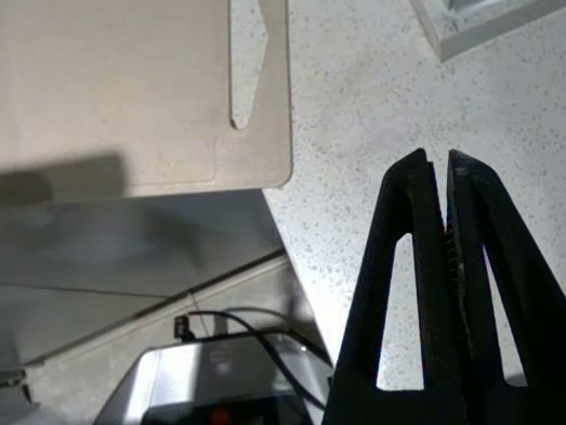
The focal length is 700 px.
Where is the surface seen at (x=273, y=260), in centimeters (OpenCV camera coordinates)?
(-1.8, 10.2, 149.2)

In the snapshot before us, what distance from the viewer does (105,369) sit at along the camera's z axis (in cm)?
153.3

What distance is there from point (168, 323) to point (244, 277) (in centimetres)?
18.9

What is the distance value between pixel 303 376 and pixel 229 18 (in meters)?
0.721

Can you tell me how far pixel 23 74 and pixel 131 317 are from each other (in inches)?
34.81

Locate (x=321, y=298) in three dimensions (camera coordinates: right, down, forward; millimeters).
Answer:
(31, 66, 539)

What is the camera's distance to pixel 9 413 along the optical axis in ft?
4.780

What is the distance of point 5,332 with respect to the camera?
109.2cm

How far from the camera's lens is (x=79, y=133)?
600 mm

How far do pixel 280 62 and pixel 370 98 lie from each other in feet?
0.266

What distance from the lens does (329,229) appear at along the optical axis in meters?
0.549

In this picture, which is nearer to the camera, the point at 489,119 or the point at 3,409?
the point at 489,119

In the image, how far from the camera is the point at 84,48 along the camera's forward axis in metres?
0.610

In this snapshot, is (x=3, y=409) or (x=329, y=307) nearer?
(x=329, y=307)

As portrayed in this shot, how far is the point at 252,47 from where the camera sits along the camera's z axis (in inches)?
22.95

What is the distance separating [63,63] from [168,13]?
0.099 m

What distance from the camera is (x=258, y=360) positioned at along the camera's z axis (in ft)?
3.884

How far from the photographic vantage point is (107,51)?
606 mm

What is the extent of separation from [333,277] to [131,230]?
34.6cm

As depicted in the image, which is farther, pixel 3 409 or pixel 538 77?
pixel 3 409

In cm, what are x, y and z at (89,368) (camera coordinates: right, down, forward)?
(-40.8, 33.1, 154.2)
